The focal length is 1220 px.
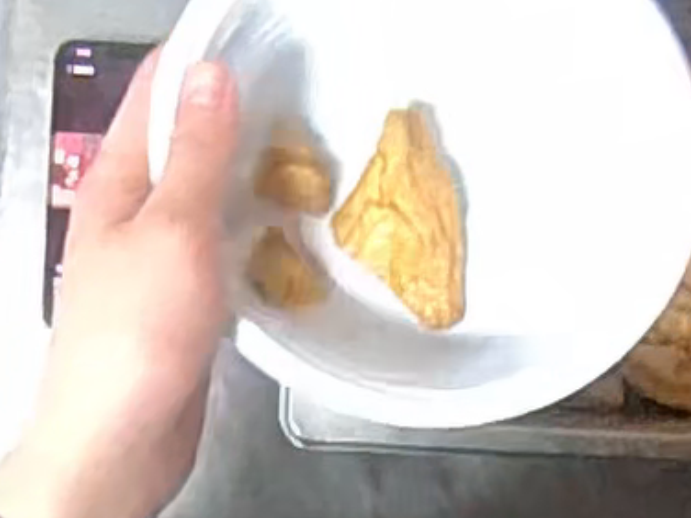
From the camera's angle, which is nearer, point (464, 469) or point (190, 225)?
point (190, 225)

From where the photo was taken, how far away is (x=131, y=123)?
374 mm

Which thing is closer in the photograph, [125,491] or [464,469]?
[125,491]

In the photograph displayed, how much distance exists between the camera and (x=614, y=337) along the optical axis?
0.38 m

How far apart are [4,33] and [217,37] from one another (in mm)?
263

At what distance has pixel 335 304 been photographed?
41.8 centimetres

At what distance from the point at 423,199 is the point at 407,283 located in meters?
0.03

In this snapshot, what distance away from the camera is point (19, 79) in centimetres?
60.5

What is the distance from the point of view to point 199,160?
0.35 meters

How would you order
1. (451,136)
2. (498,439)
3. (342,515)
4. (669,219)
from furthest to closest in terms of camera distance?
(342,515)
(498,439)
(451,136)
(669,219)

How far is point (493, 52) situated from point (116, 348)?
0.17 meters

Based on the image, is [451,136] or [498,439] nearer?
[451,136]

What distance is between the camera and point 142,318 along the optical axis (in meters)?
0.33

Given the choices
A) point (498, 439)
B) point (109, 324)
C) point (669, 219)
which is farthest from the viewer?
point (498, 439)

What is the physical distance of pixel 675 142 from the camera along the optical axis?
1.288 feet

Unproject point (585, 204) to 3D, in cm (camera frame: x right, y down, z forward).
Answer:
(8.1, -1.8, 40.9)

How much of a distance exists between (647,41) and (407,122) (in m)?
0.08

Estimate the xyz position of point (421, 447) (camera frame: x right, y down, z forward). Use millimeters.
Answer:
(30, 73, 473)

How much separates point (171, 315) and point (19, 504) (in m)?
0.06

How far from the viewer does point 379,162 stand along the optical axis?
0.41m

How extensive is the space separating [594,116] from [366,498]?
0.26m

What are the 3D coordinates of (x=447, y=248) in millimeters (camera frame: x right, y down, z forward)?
(35, -3, 414)

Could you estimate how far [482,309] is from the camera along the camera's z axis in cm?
41.7
